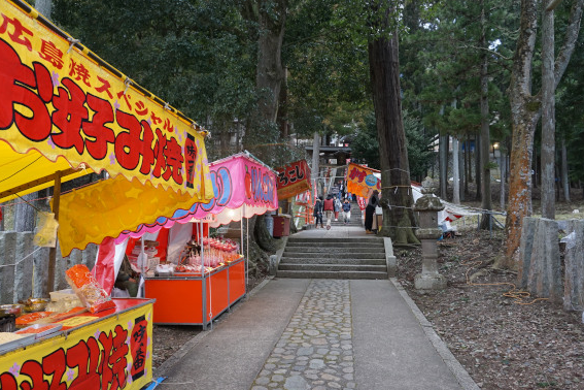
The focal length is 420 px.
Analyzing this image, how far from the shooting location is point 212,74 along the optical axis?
12.2 meters

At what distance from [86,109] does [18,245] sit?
3.87m

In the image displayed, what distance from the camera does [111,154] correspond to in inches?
135

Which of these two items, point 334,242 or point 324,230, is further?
point 324,230

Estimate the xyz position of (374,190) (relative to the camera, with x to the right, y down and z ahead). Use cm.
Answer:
(364, -20, 1858)

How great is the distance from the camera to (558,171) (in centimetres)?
3620

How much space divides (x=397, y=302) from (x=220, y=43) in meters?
8.11

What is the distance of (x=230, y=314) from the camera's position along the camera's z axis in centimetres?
833

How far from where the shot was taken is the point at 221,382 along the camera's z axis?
4.82 metres

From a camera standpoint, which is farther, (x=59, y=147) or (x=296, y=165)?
(x=296, y=165)

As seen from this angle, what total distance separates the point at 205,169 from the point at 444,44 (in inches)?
658

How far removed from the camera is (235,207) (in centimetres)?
767

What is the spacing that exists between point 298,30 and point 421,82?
16358 mm

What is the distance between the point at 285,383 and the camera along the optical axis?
4.76 meters

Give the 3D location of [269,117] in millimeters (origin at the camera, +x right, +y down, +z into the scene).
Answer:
(-683, -2365, 13019)

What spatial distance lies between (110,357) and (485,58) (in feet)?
61.9

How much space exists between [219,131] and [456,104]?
16666mm

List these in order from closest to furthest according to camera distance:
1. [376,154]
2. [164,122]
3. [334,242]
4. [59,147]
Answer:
1. [59,147]
2. [164,122]
3. [334,242]
4. [376,154]

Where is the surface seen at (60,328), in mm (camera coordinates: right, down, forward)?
(-1873, 1081, 3468)

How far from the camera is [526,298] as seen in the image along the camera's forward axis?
27.7ft

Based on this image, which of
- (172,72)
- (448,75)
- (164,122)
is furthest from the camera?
(448,75)

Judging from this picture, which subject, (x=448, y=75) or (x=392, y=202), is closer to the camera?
(x=392, y=202)

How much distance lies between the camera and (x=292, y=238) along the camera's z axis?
15626mm
